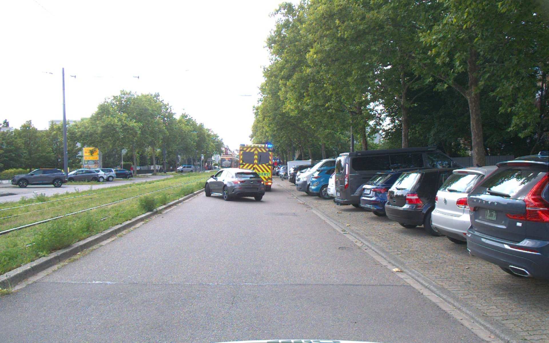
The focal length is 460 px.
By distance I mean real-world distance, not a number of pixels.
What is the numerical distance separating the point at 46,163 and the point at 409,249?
55.2 metres

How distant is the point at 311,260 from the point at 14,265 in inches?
176

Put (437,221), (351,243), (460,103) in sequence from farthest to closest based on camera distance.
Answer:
1. (460,103)
2. (351,243)
3. (437,221)

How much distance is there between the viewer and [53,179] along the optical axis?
3972 centimetres

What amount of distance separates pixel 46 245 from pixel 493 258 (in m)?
6.84

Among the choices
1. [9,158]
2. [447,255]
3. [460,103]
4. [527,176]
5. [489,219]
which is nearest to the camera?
[527,176]

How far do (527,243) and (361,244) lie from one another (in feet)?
16.0

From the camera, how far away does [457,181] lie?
8.76 m

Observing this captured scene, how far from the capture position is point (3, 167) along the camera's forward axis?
144ft

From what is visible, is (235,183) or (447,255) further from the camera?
(235,183)

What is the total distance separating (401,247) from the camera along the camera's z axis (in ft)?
29.1

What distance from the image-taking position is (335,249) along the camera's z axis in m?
8.96

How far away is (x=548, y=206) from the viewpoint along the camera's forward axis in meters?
4.91

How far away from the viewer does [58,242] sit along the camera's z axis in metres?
8.07

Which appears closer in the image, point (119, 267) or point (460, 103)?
point (119, 267)

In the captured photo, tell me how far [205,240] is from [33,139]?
52195mm

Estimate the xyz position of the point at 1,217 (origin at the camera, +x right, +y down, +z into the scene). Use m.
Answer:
(-8.25, 1.39, 13.75)

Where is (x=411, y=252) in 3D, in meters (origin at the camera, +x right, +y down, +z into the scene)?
(2.42, 1.46, 8.39)

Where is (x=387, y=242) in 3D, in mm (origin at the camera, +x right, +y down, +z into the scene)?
(2226, 1446, 9467)

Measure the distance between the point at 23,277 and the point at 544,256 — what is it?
250 inches

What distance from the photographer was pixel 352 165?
641 inches

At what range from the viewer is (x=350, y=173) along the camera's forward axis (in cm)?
1622

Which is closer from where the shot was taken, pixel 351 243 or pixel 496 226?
pixel 496 226
